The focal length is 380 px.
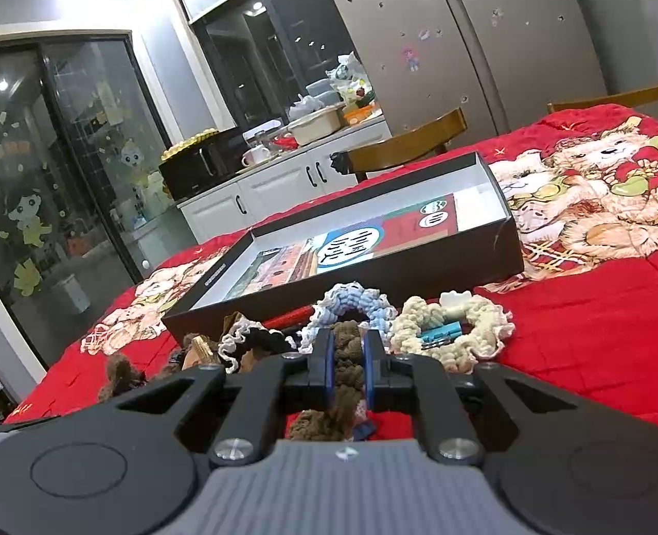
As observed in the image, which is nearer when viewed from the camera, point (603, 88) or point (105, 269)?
point (603, 88)

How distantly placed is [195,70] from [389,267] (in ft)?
8.270

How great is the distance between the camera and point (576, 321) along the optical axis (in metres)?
0.175

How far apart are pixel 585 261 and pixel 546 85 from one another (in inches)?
52.98

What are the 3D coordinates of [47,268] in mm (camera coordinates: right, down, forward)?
(-1331, 24, 1456)

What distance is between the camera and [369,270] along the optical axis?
26.3 cm

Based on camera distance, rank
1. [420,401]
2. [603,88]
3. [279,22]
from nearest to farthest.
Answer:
[420,401] < [603,88] < [279,22]

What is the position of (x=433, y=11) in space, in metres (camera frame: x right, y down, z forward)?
(0.379, -0.945, 1.153)

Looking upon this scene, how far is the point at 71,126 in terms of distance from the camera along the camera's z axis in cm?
168.2

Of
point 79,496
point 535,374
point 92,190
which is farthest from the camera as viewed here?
point 92,190

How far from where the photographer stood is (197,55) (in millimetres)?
2171

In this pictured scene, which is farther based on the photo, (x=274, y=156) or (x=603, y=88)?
(x=274, y=156)

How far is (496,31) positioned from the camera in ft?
3.695

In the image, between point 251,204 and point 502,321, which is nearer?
point 502,321

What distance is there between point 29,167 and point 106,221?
1.772 feet

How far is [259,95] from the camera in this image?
7.541 feet

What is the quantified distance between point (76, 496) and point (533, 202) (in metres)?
0.374

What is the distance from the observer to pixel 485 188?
37.2 cm

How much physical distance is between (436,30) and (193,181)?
158.2 cm

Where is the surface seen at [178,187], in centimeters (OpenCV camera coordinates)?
(-93.0, -48.2, 219.8)

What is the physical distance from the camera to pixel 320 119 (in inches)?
74.91

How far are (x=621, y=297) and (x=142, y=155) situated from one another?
8.374 feet

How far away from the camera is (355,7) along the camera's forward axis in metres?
1.208
